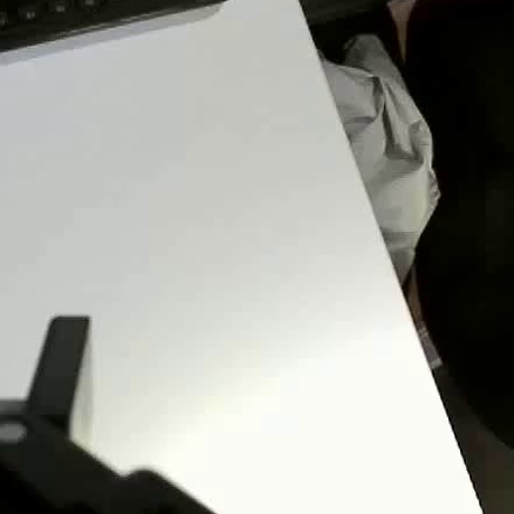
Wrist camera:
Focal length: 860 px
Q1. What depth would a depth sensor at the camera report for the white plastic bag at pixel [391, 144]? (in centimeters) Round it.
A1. about 84 centimetres

